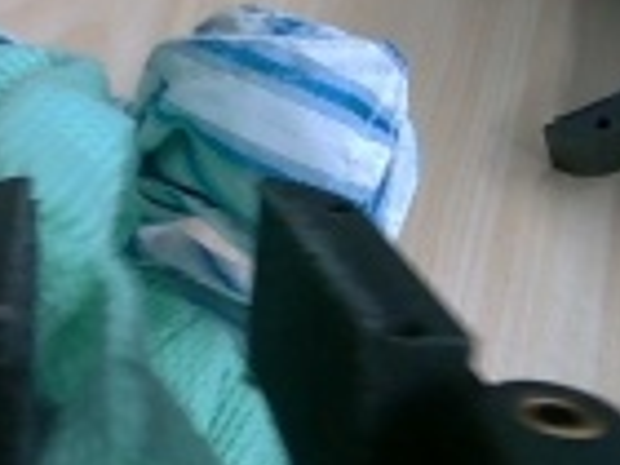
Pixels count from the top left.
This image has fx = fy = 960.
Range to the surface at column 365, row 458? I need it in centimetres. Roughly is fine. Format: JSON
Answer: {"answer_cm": 8}
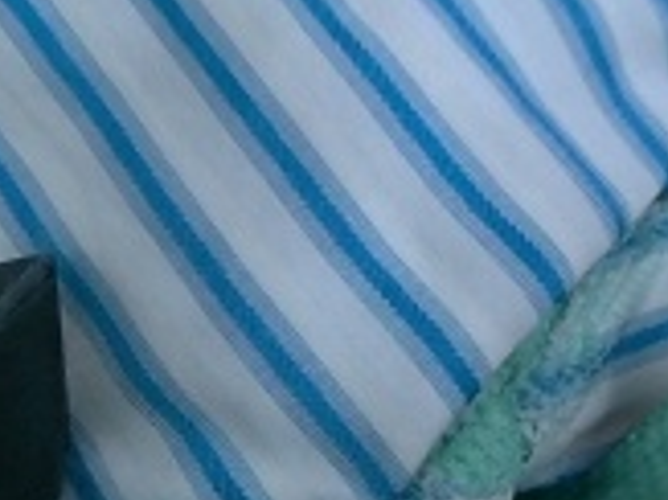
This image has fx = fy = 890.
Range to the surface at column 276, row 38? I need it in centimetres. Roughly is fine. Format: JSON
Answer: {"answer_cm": 10}
